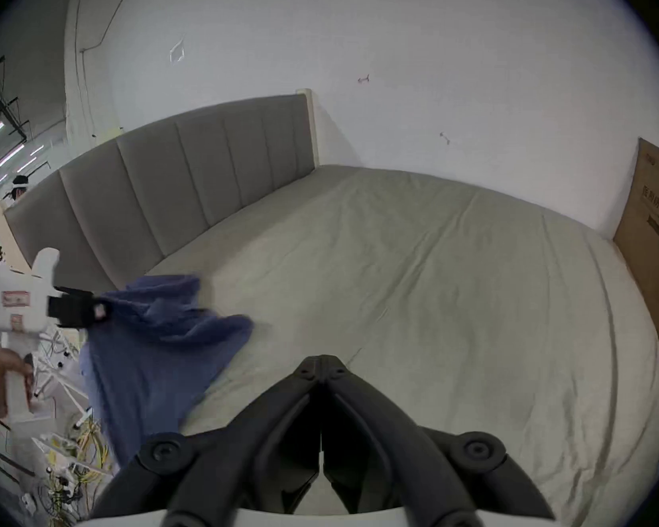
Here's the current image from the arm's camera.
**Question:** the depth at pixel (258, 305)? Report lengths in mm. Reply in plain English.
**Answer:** Along the camera's viewing axis, pixel (258, 305) is 369 mm out.

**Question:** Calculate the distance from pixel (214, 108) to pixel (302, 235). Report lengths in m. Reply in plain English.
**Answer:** The distance from pixel (214, 108) to pixel (302, 235) is 0.486 m.

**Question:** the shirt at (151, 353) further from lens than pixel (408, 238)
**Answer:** No.

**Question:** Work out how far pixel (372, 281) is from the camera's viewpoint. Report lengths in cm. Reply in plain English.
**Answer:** The distance between the lens and pixel (372, 281) is 39.3 cm.

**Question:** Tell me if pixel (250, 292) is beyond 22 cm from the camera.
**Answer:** Yes.

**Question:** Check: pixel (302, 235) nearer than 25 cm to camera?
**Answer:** No.

